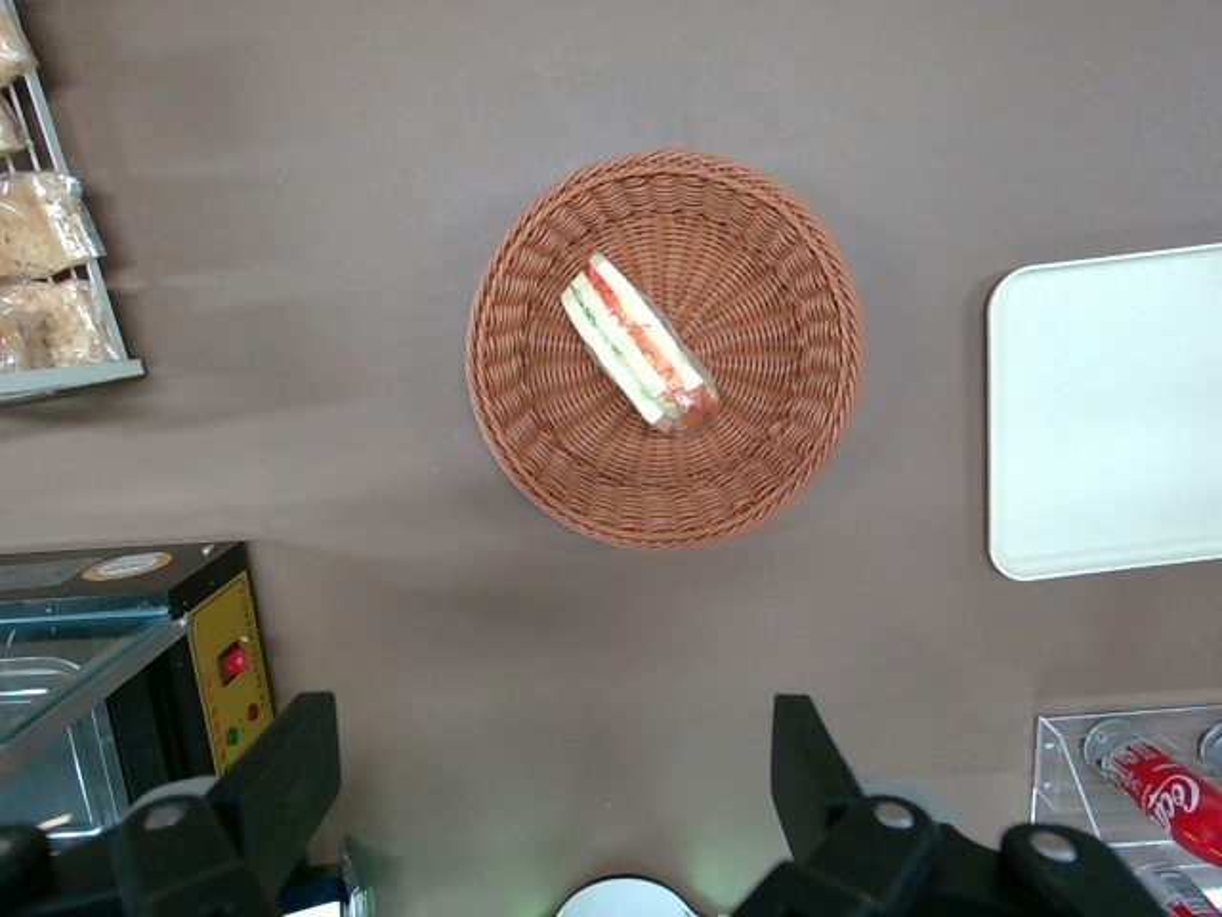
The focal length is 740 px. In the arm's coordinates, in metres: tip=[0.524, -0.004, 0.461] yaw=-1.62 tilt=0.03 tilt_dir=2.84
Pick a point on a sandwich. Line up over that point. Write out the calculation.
Sandwich: pixel (640, 348)
Going straight down, the gripper lands at: (601, 427)
Error right in the image ≈ 0.029 m
Error up in the image ≈ 0.066 m
Image right, in the arm's axes = (cos(yaw), sin(yaw)) = (cos(-1.62), sin(-1.62)) = (-0.049, -0.999)
Image up, in the arm's axes = (-sin(yaw), cos(yaw)) = (0.999, -0.049)
Move = error right × image right + error up × image up = 0.029 × (-0.049, -0.999) + 0.066 × (0.999, -0.049) = (0.065, -0.032) m
New position = tip + move = (0.524, -0.004) + (0.065, -0.032) = (0.589, -0.036) m
Distance to move = √(0.065² + (-0.032)²) = 0.072 m
Lined up before the move (within 0.02 m)? 0.072 ≥ 0.02, so no
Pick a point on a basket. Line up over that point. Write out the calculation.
Basket: pixel (764, 486)
Going straight down, the gripper lands at: (601, 427)
Error right in the image ≈ 0.128 m
Error up in the image ≈ -0.043 m
Image right, in the arm's axes = (cos(yaw), sin(yaw)) = (cos(-1.62), sin(-1.62)) = (-0.049, -0.999)
Image up, in the arm's axes = (-sin(yaw), cos(yaw)) = (0.999, -0.049)
Move = error right × image right + error up × image up = 0.128 × (-0.049, -0.999) + (-0.043) × (0.999, -0.049) = (-0.049, -0.126) m
New position = tip + move = (0.524, -0.004) + (-0.049, -0.126) = (0.475, -0.130) m
Distance to move = √((-0.049)² + (-0.126)²) = 0.135 m
Lined up before the move (within 0.02 m)? 0.135 ≥ 0.02, so no
